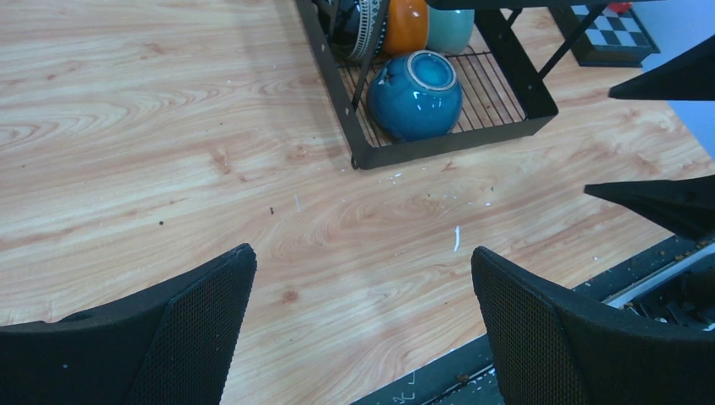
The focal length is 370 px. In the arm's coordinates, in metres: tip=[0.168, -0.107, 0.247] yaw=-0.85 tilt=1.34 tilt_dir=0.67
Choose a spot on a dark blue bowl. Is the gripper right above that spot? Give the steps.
Dark blue bowl: at (416, 88)
Where the gripper would land: (307, 329)
Offset right in the picture ≈ 0.090 m
Offset up in the picture ≈ 0.251 m
Picture right, in the arm's axes = (cos(yaw), sin(yaw)) = (cos(-0.85), sin(-0.85)) = (0.660, -0.751)
Picture up, in the arm's axes = (-sin(yaw), cos(yaw)) = (0.751, 0.660)
Move = offset right × picture right + offset up × picture up = 0.090 × (0.660, -0.751) + 0.251 × (0.751, 0.660) = (0.248, 0.098) m
New position = tip + move = (0.168, -0.107) + (0.248, 0.098) = (0.416, -0.009) m
Distance to move = √(0.248² + 0.098²) = 0.267 m
Lined up (within 0.02 m)? 0.267 ≥ 0.02, so no
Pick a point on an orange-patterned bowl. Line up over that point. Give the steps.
Orange-patterned bowl: at (408, 17)
Where the gripper would land: (307, 329)
Offset right in the picture ≈ 0.081 m
Offset up in the picture ≈ 0.355 m
Picture right, in the arm's axes = (cos(yaw), sin(yaw)) = (cos(-0.85), sin(-0.85)) = (0.660, -0.751)
Picture up, in the arm's axes = (-sin(yaw), cos(yaw)) = (0.751, 0.660)
Move = offset right × picture right + offset up × picture up = 0.081 × (0.660, -0.751) + 0.355 × (0.751, 0.660) = (0.320, 0.173) m
New position = tip + move = (0.168, -0.107) + (0.320, 0.173) = (0.488, 0.066) m
Distance to move = √(0.320² + 0.173²) = 0.364 m
Already lined up (within 0.02 m)? 0.364 ≥ 0.02, so no
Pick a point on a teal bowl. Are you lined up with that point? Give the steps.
Teal bowl: at (450, 21)
Where the gripper would land: (307, 329)
Offset right in the picture ≈ 0.141 m
Offset up in the picture ≈ 0.373 m
Picture right, in the arm's axes = (cos(yaw), sin(yaw)) = (cos(-0.85), sin(-0.85)) = (0.660, -0.751)
Picture up, in the arm's axes = (-sin(yaw), cos(yaw)) = (0.751, 0.660)
Move = offset right × picture right + offset up × picture up = 0.141 × (0.660, -0.751) + 0.373 × (0.751, 0.660) = (0.373, 0.140) m
New position = tip + move = (0.168, -0.107) + (0.373, 0.140) = (0.541, 0.033) m
Distance to move = √(0.373² + 0.140²) = 0.398 m
Lined up (within 0.02 m)? 0.398 ≥ 0.02, so no
